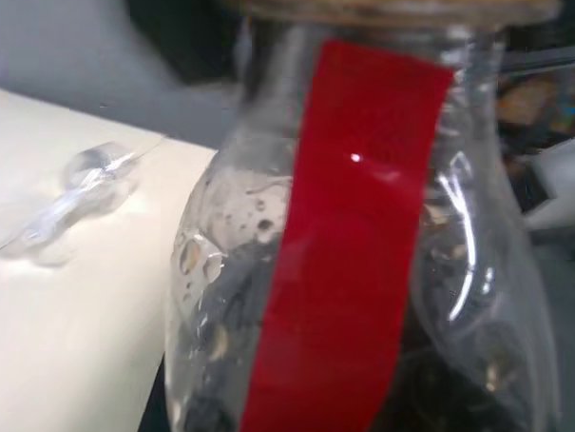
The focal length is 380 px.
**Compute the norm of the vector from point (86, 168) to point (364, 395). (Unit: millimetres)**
417 mm.

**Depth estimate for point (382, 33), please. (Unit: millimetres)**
69 mm.

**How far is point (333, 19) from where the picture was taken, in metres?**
0.068 m.

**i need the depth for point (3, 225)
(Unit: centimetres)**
37.3 cm.

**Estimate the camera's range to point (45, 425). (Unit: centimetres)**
22.9 cm.

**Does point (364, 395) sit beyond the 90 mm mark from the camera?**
No.

